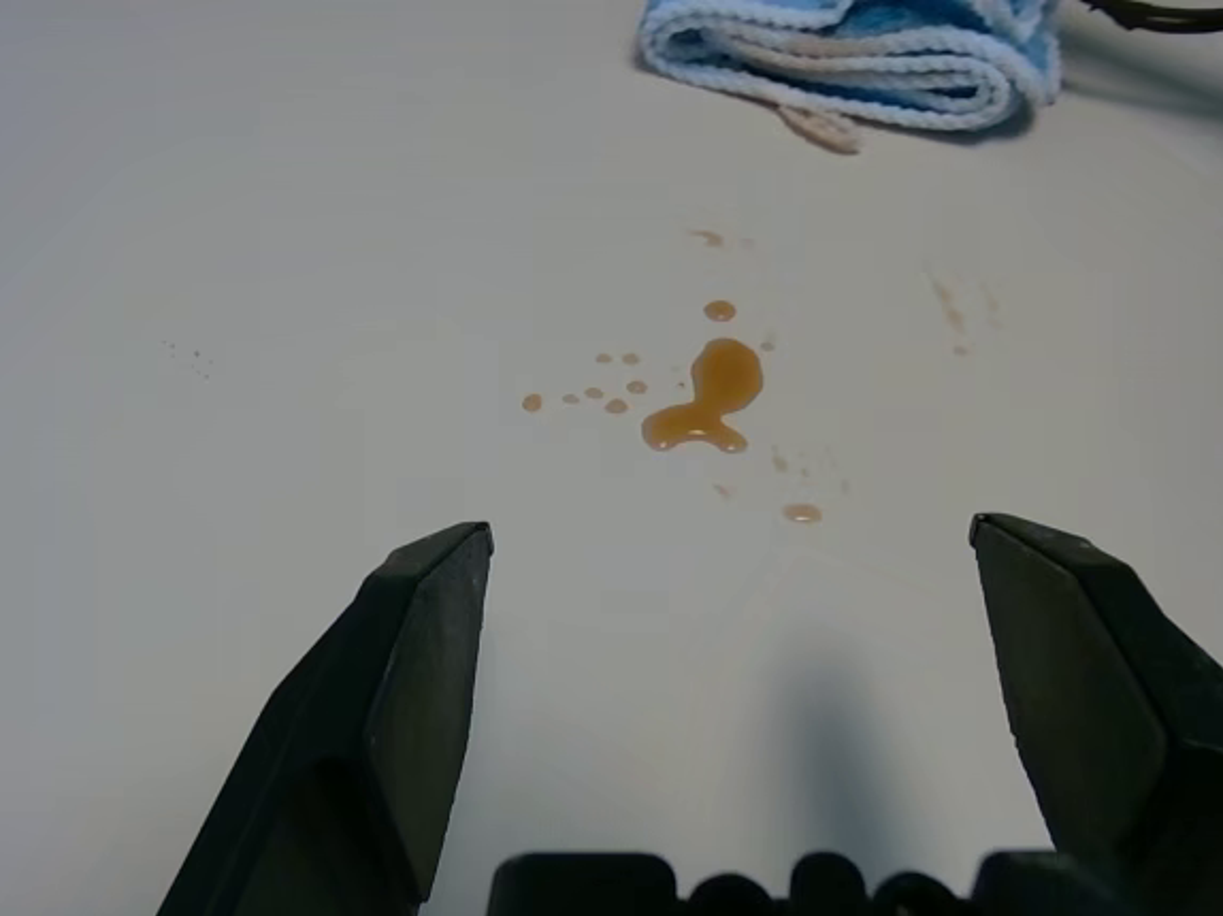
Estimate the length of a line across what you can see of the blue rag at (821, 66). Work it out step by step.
Actual size ~ 17.2 cm
Edge pixels: (648, 66), (1057, 66)
Size in pixels = 1057 - 648 = 409 px
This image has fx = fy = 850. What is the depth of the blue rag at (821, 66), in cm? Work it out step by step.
Depth = focal length * actual size / size in pixels = 850 * 17.2 / 409 = 35.7 cm
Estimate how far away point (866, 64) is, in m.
0.339
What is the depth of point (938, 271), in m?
0.279
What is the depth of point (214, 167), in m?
0.261
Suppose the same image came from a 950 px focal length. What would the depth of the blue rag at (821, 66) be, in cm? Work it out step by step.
Depth = focal length * actual size / size in pixels = 950 * 17.2 / 409 = 40.0 cm
